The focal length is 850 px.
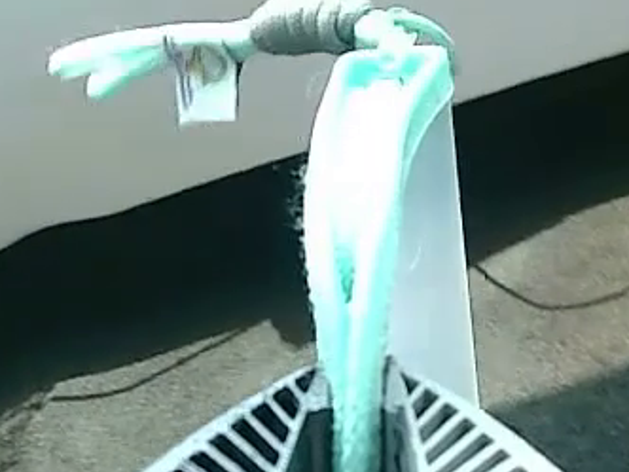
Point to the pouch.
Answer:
[387,220]

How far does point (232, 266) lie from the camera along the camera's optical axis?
0.517m

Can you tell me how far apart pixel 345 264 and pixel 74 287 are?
1.414ft

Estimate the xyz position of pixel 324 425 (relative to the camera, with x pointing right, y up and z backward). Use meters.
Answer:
(0.002, -0.028, -0.128)

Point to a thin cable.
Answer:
(571, 308)

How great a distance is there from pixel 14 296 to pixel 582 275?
34.2 cm

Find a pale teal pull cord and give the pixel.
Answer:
(197, 50)

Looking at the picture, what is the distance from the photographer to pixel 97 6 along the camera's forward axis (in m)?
0.400

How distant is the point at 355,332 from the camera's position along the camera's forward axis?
134mm

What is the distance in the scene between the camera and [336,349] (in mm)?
136

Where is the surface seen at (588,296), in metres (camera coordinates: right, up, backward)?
(0.138, -0.031, -0.420)

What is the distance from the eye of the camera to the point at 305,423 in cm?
12.4

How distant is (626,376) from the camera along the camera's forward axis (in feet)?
1.250

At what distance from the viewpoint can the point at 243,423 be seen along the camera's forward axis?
12.1 cm

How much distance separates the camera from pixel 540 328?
0.416 metres
